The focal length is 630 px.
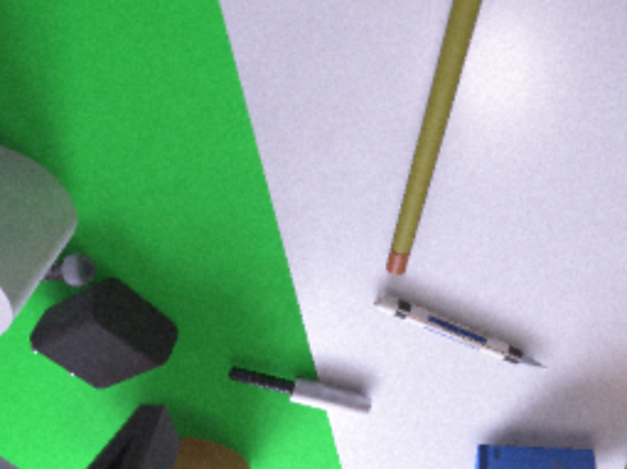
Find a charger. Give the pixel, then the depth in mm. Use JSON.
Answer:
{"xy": [104, 335], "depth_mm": 265}

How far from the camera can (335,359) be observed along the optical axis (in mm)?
291

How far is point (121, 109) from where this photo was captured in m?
0.222

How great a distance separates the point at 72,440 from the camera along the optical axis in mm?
376

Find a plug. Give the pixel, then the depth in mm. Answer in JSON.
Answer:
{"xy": [308, 391], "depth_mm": 295}

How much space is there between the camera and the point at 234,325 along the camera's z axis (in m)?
0.286

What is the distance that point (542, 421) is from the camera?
0.979 feet

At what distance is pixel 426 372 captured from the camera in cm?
28.7

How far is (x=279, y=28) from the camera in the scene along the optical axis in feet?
0.628

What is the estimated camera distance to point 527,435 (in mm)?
309

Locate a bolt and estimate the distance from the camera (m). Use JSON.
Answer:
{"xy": [72, 271], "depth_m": 0.262}

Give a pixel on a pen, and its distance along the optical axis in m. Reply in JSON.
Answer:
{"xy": [438, 106], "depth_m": 0.188}
